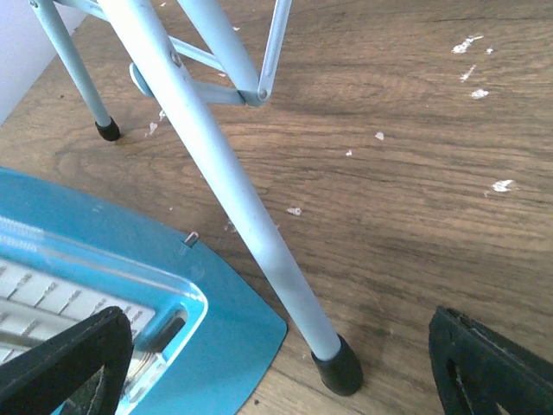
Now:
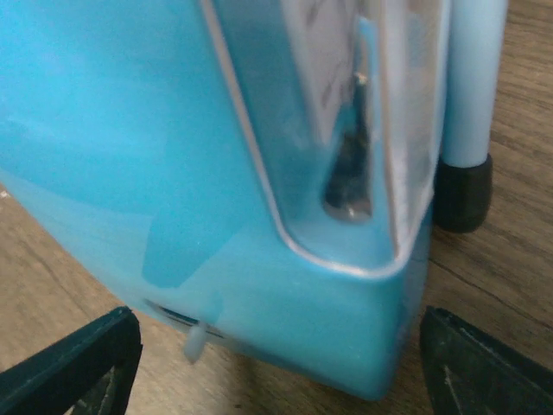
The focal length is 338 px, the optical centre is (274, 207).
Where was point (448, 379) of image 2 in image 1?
on the gripper
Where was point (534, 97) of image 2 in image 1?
[410, 247]
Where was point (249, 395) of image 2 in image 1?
out of view
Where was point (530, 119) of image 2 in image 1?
[410, 269]
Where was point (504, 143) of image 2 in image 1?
[395, 295]
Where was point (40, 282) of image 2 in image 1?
out of view
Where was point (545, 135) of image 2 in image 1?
[423, 281]
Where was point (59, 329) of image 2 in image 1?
out of view
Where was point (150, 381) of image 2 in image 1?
out of view
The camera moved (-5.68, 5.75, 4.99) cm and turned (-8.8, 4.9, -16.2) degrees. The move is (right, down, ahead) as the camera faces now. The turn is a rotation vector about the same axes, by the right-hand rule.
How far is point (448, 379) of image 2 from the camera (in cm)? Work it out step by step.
In image 1: it moves with the camera, so can't triangulate
Depth by eye ≈ 8.2 cm
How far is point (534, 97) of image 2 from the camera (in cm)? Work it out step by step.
In image 1: (410, 247)
Lens distortion: small
Without the rotation = (410, 247) rotated by (8.8, -4.9, 16.2) degrees = (368, 226)
Shift in x = 368 − 534 = -166 px
Pixels from centre = 368 − 274 = 94 px
Depth = (focal length × move right − pixels from centre × move ahead) ÷ shift = (338 × (-5.68) − 94 × 4.99) ÷ (-166) = (-1919.84 − 469.06) ÷ (-166) = -2388.9 ÷ (-166) = 14.4 cm
